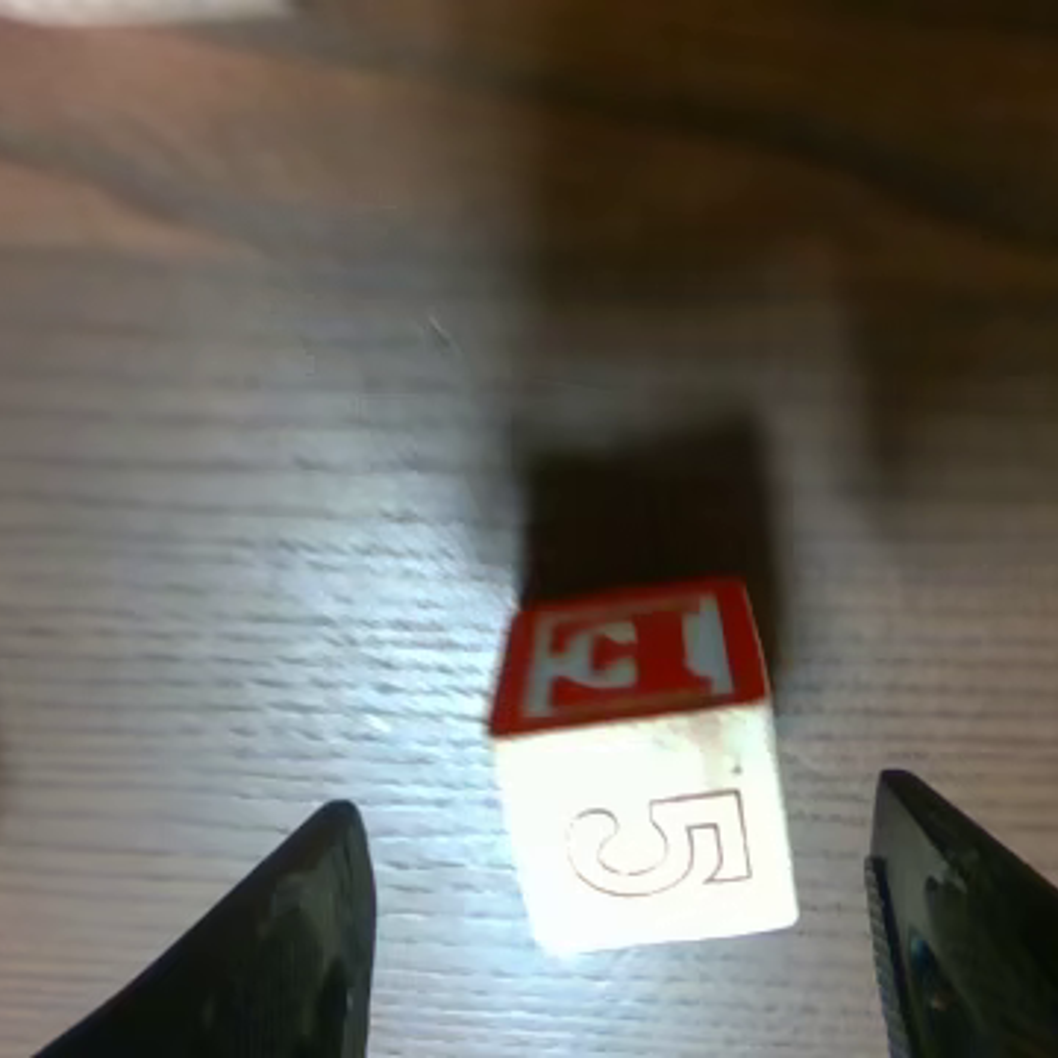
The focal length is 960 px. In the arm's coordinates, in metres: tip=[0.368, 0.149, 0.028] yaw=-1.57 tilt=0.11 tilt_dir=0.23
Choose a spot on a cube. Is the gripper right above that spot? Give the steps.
Cube: pixel (642, 771)
Spot straight below the gripper: (595, 840)
Offset right in the picture ≈ 0.004 m
Offset up in the picture ≈ 0.008 m
Picture right, in the arm's axes = (cos(yaw), sin(yaw)) = (cos(-1.57), sin(-1.57)) = (0.001, -1.000)
Picture up, in the arm's axes = (-sin(yaw), cos(yaw)) = (1.000, 0.001)
Move = offset right · picture right + offset up · picture up = 0.004 · (0.001, -1.000) + 0.008 · (1.000, 0.001) = (0.008, -0.004) m
Goal = tip + move = (0.368, 0.149) + (0.008, -0.004) = (0.376, 0.145) m
Distance to move = √(0.008² + (-0.004)²) = 0.009 m
Lined up (within 0.02 m)? 0.009 < 0.02, so yes
